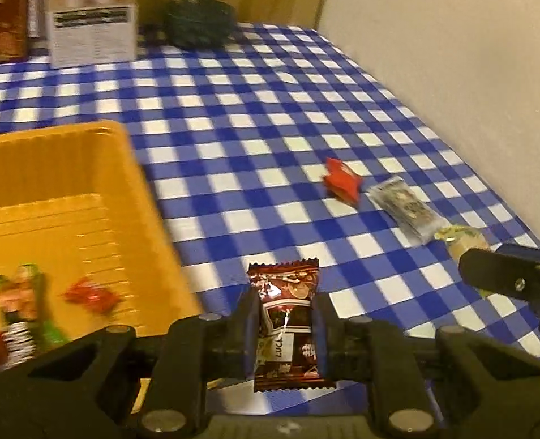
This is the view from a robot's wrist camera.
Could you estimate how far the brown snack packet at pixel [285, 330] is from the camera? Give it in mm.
145
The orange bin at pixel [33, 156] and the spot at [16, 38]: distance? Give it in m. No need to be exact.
0.31
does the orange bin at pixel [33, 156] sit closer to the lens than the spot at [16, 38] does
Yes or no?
Yes
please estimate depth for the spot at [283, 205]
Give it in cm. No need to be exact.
43
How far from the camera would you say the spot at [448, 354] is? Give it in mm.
85
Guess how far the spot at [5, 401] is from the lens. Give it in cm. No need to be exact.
6
